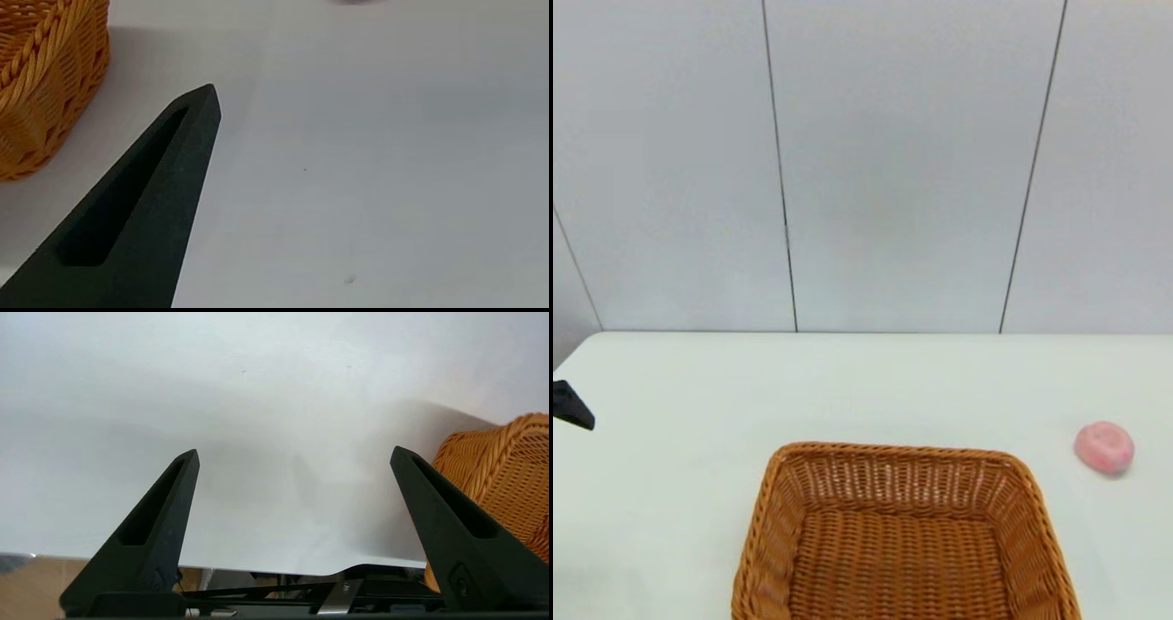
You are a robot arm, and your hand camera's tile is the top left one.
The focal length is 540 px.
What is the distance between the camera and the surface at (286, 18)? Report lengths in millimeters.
387 mm.

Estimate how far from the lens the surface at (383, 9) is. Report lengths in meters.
0.381 m.

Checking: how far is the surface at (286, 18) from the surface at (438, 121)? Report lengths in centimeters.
14.4 cm.

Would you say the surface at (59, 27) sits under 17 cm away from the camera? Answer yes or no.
No.

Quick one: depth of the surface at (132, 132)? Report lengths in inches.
13.0 in.

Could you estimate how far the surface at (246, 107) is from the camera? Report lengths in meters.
0.331 m.

